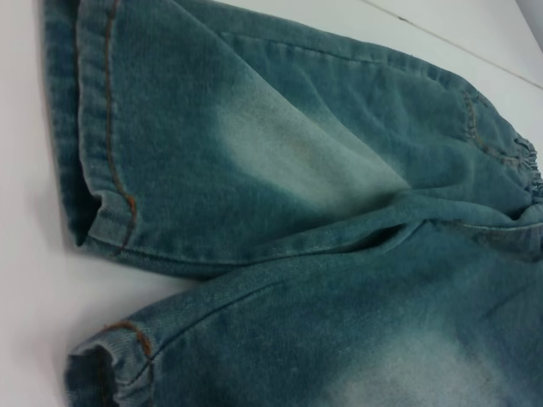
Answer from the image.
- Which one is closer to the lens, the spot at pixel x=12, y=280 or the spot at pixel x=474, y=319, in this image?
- The spot at pixel x=12, y=280
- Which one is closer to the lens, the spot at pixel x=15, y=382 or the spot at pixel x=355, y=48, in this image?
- The spot at pixel x=15, y=382
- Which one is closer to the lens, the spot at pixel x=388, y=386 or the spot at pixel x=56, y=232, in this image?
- The spot at pixel x=56, y=232
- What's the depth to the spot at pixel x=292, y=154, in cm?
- 32.3 cm
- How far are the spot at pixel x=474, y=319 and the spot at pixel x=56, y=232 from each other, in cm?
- 28.1 cm
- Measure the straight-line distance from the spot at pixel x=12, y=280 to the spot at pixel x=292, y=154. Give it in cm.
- 17.8 cm
